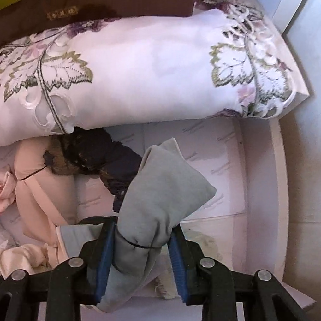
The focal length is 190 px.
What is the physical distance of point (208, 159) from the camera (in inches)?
8.35

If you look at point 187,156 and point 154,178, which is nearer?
point 154,178

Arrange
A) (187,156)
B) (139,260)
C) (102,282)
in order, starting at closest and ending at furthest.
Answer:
(102,282) → (139,260) → (187,156)

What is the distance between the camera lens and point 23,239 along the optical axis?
0.19 metres

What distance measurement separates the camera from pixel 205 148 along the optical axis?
215mm

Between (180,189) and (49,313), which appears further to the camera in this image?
(180,189)

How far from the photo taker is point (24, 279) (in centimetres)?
5.1

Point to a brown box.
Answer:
(91,1)

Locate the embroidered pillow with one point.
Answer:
[142,67]

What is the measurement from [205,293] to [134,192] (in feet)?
0.21

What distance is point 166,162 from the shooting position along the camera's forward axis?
0.356 feet

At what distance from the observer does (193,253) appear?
0.08 m

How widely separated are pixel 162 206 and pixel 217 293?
0.05m

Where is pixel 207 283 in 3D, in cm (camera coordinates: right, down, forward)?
(2.0, 4.8, 6.3)

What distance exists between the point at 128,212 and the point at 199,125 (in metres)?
0.15

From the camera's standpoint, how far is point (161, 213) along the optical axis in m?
0.10

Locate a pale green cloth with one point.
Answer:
[205, 244]

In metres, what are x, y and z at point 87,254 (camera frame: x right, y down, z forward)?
(-0.032, 0.042, 0.075)

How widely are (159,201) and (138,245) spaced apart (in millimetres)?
26

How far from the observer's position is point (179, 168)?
10.7cm
